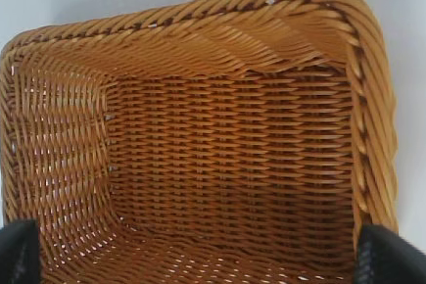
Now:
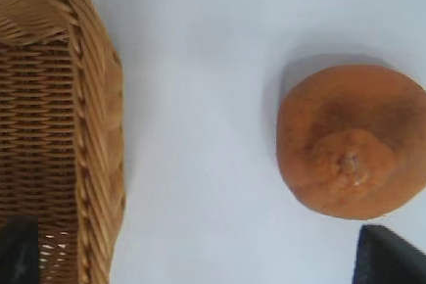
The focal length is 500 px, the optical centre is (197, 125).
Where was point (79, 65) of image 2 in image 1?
[360, 91]
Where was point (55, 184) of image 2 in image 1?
[309, 221]
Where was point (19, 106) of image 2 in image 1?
[271, 135]
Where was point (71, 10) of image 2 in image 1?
[351, 29]
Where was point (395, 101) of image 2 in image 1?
out of view
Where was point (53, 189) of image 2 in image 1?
[305, 225]
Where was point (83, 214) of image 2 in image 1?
hidden
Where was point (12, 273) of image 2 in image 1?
on the gripper
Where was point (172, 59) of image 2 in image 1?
out of view
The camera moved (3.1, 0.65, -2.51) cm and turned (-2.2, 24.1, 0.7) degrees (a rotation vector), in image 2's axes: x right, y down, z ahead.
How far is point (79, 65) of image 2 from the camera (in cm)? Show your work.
Match in image 1: (360, 91)
Lens distortion: small
With the camera's turn undone = (360, 91) rotated by (2.2, -24.1, -0.7) degrees = (144, 73)
Disparity in x = 144 − 79 = 65 px
Pixels from centre = 144 − 197 = -53 px
Depth = (focal length × move right − pixels from centre × move ahead) ÷ disparity = (500 × 3.1 − (-53) × (-2.51)) ÷ 65 = (1550 − 133.03) ÷ 65 = 1416.97 ÷ 65 = 21.8 cm
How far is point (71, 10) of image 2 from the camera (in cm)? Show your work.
Match in image 1: (351, 29)
Lens distortion: small
With the camera's turn undone = (351, 29) rotated by (2.2, -24.1, -0.7) degrees = (135, 12)
Disparity in x = 135 − 71 = 64 px
Pixels from centre = 135 − 197 = -62 px
Depth = (focal length × move right − pixels from centre × move ahead) ÷ disparity = (500 × 3.1 − (-62) × (-2.51)) ÷ 64 = (1550 − 155.62) ÷ 64 = 1394.38 ÷ 64 = 21.8 cm
